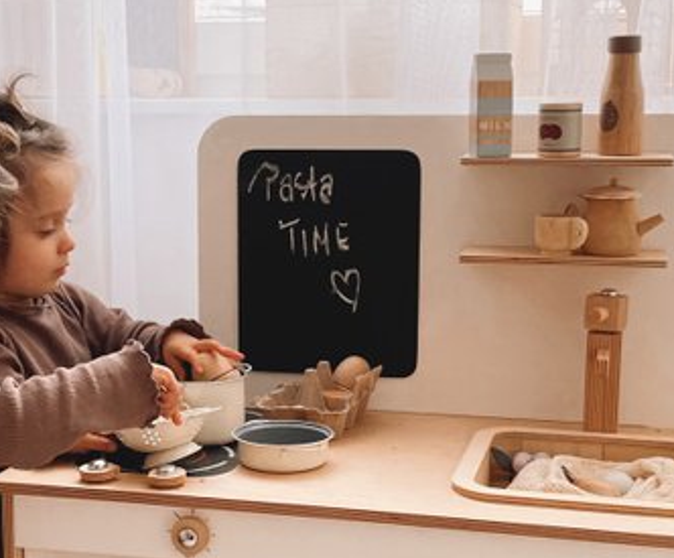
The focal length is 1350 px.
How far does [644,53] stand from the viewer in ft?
5.60

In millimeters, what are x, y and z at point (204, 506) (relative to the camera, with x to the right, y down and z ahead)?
(-141, 242, 1422)

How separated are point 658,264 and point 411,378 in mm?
363

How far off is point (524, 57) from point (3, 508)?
87cm

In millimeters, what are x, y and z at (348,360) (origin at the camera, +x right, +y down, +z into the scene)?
(14, 106, 1759)

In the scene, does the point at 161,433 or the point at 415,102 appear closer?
the point at 161,433

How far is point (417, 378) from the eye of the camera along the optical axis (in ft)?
5.90

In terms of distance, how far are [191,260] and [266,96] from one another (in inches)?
10.3

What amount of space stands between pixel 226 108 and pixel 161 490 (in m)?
0.66

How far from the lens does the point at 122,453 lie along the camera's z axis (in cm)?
155

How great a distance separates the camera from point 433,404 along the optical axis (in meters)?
1.80

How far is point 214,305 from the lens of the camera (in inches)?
73.1

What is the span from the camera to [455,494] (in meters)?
1.43

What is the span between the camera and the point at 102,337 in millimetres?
1767

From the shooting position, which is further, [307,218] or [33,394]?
[307,218]

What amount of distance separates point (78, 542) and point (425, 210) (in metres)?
0.63

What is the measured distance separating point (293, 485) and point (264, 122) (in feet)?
1.83

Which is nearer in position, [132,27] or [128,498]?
[128,498]

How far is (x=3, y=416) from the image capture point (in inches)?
53.3

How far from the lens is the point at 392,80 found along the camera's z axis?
1825mm

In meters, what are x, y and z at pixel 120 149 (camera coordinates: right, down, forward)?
(-0.30, -0.18, 1.91)
